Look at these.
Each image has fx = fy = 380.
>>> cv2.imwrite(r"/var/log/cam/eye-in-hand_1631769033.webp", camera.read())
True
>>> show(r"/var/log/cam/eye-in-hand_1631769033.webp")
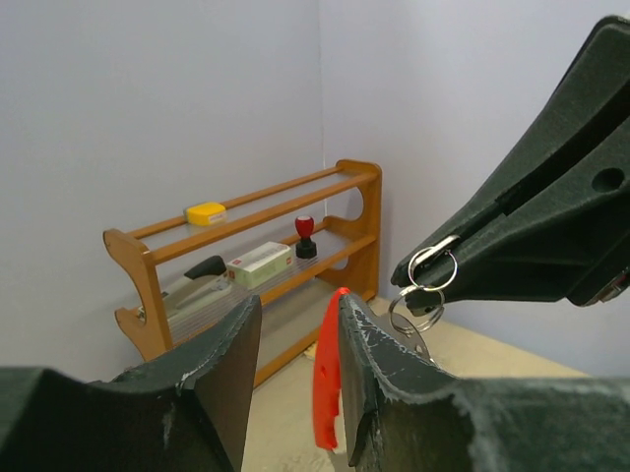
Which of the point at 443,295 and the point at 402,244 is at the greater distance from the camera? The point at 402,244 is deeper.
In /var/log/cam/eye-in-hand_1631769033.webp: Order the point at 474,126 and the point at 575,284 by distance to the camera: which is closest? Should be the point at 575,284.
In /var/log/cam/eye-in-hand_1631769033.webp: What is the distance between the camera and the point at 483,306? It's roughly 761 mm from the lens.
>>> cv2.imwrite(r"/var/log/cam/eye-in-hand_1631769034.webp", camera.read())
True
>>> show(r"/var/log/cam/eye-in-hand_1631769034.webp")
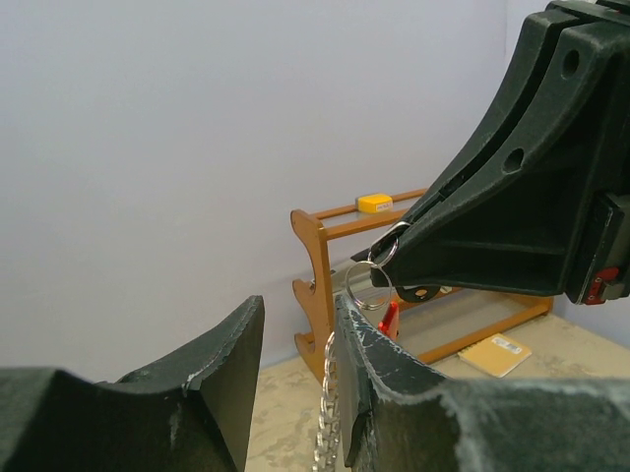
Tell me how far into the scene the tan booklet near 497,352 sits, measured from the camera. 679 mm, roughly.
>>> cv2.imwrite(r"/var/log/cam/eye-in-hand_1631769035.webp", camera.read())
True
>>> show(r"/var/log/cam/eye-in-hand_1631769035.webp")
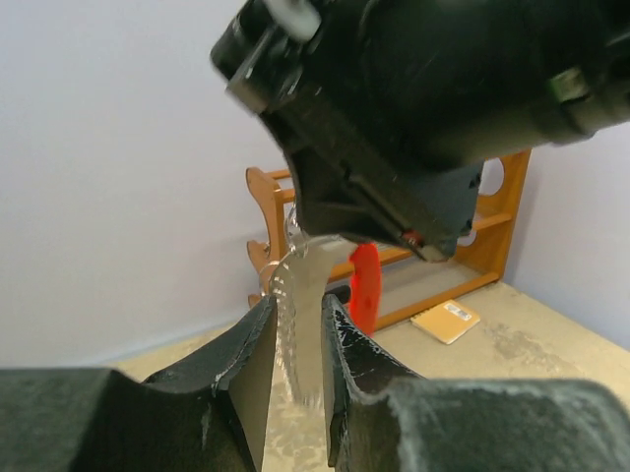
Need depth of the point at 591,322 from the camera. Around 700 mm.
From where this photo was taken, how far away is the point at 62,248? 568 mm or so.
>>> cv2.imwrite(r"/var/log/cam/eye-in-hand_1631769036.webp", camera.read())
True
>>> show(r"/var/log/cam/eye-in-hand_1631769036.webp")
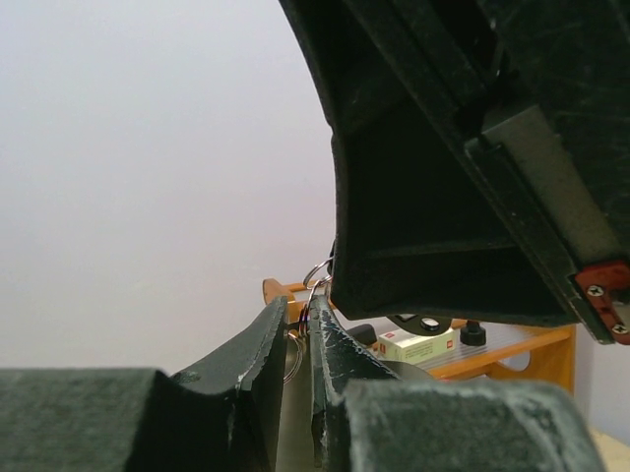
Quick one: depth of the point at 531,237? 61 mm.
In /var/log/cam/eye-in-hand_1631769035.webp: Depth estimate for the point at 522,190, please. Close to 705 mm.
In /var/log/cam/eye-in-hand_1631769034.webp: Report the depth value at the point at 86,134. Its depth is about 551 mm.
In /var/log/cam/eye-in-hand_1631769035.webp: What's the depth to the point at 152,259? It's about 639 mm away.
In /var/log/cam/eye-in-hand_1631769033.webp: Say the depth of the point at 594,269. Its depth is about 160 mm.
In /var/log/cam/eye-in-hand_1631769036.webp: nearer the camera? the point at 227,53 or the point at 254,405 The nearer one is the point at 254,405.
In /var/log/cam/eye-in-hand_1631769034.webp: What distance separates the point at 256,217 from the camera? The depth is 685 mm.
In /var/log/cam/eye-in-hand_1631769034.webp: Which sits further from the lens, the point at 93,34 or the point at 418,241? It would be the point at 93,34.
